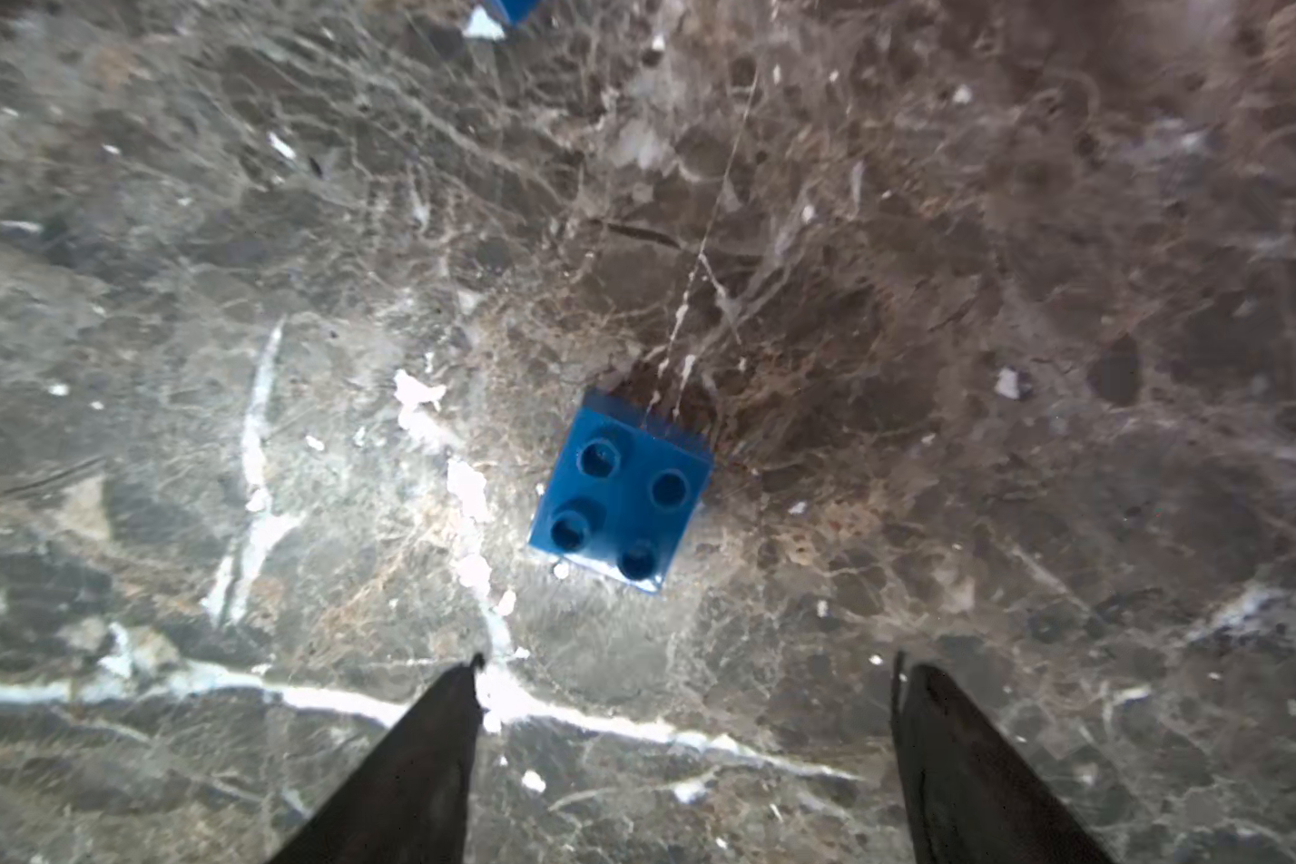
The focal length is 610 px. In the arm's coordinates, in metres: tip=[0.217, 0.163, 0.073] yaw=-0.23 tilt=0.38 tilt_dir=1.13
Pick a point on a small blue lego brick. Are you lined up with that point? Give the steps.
Small blue lego brick: pixel (631, 474)
Where the gripper would land: (674, 572)
Offset right in the picture ~ -0.010 m
Offset up in the picture ~ 0.021 m
Picture right, in the arm's axes = (cos(yaw), sin(yaw)) = (cos(-0.23), sin(-0.23)) = (0.974, -0.228)
Picture up, in the arm's axes = (-sin(yaw), cos(yaw)) = (0.228, 0.974)
Move = offset right * picture right + offset up * picture up = -0.010 * (0.974, -0.228) + 0.021 * (0.228, 0.974) = (-0.005, 0.023) m
New position = tip + move = (0.217, 0.163) + (-0.005, 0.023) = (0.212, 0.186) m
Distance to move = sqrt((-0.005)**2 + 0.023**2) = 0.024 m
Lined up (within 0.02 m)? 0.024 >= 0.02, so no
